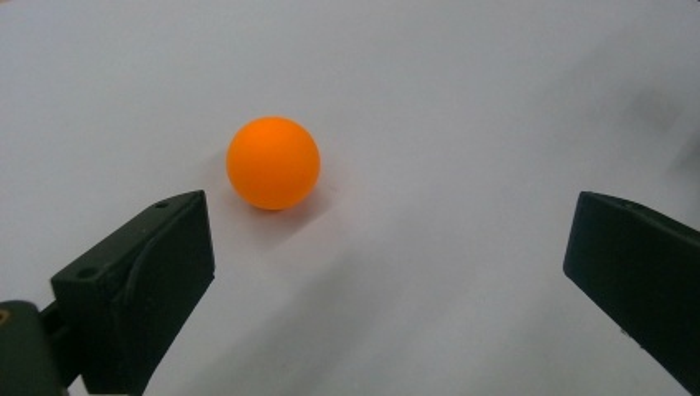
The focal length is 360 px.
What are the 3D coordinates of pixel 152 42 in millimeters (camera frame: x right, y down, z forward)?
(-127, -101, 229)

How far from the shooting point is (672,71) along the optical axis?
26.2 cm

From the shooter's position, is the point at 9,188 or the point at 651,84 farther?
the point at 651,84

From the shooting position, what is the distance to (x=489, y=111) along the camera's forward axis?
0.222 metres

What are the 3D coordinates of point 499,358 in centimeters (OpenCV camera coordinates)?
(5.9, 6.4, 14.1)

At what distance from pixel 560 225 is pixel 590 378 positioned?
0.071m

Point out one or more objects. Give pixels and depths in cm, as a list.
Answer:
- ball [273, 164]: 14.4 cm

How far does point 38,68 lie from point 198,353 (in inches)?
7.81

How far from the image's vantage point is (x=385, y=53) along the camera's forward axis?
0.244m

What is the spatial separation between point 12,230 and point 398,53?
0.231 m

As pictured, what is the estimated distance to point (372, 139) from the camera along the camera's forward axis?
199mm

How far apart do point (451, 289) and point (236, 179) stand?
103 millimetres

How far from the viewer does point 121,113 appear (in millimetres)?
194

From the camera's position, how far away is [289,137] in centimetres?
14.8

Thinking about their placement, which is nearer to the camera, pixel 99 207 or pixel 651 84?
pixel 99 207

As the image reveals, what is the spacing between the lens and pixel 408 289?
0.504ft

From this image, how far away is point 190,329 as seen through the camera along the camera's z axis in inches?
5.40

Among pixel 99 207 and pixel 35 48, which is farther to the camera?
pixel 35 48
